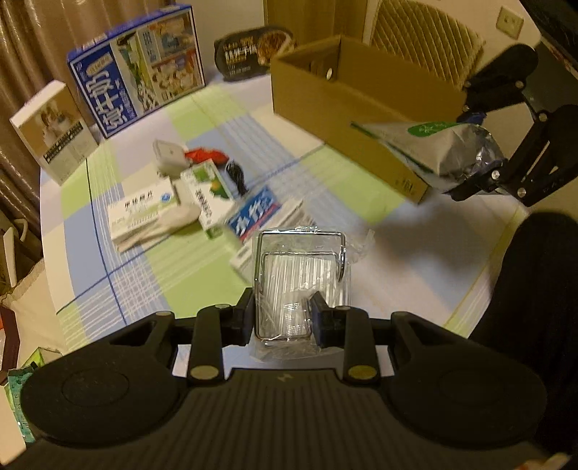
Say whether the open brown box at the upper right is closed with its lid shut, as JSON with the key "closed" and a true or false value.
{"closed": false}
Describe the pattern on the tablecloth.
It has a grid of thin lines over patches of pale green, blue and lavender.
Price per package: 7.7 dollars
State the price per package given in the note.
7.7 dollars
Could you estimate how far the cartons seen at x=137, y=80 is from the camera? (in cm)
The depth is 42.9 cm.
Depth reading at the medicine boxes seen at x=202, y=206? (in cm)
Approximately 35.0 cm.
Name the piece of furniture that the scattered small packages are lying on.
a table
